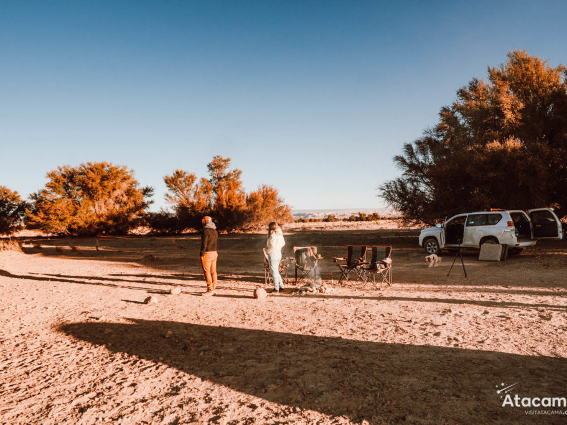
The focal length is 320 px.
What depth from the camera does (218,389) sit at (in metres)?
3.34

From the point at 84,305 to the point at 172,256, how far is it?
8784 mm

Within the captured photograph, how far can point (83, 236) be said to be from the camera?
27.8m

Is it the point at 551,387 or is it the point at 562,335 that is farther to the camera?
the point at 562,335

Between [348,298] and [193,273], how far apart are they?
5.68 metres

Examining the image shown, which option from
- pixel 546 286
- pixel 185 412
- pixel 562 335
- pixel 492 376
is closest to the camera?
pixel 185 412

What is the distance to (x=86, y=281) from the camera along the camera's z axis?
930 cm

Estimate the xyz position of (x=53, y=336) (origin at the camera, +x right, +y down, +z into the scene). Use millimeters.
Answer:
(-3541, 1910, 4850)

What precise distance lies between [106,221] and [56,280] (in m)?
20.1

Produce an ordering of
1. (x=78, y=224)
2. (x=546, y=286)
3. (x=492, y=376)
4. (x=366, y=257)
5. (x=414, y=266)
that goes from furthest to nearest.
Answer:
(x=78, y=224) → (x=366, y=257) → (x=414, y=266) → (x=546, y=286) → (x=492, y=376)

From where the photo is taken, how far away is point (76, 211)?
86.3 feet

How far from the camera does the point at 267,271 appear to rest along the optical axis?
389 inches

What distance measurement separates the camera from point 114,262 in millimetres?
13435

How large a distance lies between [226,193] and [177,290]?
21.4 meters

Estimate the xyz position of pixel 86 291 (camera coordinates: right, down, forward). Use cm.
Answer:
(-494, 199, 793)

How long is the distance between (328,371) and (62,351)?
3557mm

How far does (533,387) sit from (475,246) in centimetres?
1014

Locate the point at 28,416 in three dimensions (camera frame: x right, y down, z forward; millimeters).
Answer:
(-2341, 1872, 2878)

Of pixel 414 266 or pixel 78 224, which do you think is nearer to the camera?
pixel 414 266

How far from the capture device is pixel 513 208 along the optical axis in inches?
549

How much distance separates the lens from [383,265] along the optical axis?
27.1 feet

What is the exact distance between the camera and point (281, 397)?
125 inches

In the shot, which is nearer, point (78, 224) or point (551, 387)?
point (551, 387)
